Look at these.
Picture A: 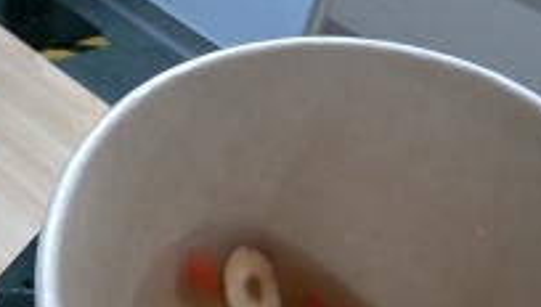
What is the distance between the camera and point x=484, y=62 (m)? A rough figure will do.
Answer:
~1.36 m
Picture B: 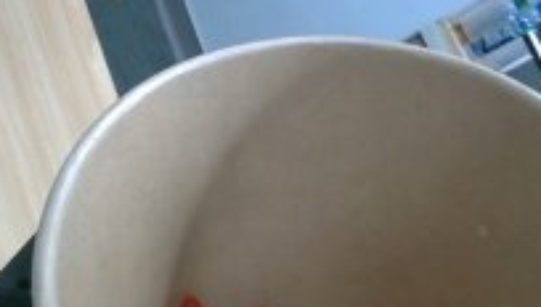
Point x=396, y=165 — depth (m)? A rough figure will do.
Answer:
~0.11 m
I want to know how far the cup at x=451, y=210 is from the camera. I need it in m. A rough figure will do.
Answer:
~0.11 m
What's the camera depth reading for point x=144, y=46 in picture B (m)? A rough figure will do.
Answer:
~1.67 m
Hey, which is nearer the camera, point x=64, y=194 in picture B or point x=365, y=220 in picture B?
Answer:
Point x=64, y=194 in picture B
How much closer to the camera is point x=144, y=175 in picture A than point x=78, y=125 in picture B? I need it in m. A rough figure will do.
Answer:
0.38 m
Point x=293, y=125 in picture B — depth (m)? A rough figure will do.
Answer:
~0.11 m
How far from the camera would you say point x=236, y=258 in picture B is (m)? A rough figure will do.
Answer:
~0.13 m
